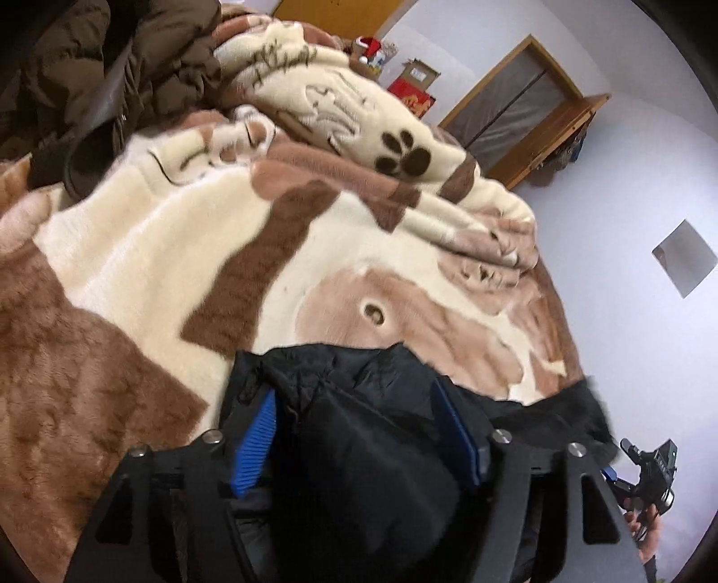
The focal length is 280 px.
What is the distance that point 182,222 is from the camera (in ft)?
0.805

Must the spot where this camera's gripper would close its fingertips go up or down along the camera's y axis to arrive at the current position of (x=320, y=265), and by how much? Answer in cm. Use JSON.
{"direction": "up", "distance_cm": 8.9}

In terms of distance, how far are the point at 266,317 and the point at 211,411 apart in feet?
0.367

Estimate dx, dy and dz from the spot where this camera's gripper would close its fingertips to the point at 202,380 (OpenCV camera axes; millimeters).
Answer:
(-127, 26, 70)

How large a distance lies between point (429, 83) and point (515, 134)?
1.153 m

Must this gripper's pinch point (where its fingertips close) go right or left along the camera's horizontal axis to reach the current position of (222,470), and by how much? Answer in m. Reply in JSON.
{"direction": "left", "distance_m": 0.036}

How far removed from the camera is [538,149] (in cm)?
159.7

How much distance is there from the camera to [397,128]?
466 mm

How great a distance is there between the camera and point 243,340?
243 millimetres

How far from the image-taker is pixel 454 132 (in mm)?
2297

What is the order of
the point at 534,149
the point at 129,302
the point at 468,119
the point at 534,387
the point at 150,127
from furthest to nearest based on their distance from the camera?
1. the point at 468,119
2. the point at 534,149
3. the point at 534,387
4. the point at 150,127
5. the point at 129,302

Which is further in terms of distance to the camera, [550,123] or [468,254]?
[550,123]

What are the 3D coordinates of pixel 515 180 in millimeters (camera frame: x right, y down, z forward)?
(1251, -995, 1714)

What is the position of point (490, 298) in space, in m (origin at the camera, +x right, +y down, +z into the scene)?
(0.299, -0.022, 0.556)

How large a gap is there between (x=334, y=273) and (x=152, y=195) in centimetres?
25.1

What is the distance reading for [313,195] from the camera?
1.264 ft

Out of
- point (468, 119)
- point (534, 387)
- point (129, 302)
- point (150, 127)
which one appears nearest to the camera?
point (129, 302)

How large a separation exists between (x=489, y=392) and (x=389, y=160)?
1.532 ft

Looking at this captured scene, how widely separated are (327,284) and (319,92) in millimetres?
387

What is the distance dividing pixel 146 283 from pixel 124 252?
4.5 centimetres

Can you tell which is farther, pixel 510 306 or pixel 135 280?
pixel 510 306

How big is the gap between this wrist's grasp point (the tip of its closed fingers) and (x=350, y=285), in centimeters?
23.3

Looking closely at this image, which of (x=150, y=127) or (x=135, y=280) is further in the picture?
(x=150, y=127)

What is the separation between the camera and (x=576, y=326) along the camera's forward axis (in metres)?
1.237

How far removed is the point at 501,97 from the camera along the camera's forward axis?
1.866 meters

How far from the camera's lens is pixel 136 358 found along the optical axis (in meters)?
0.171

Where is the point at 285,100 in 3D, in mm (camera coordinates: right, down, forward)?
(-128, -383, 391)
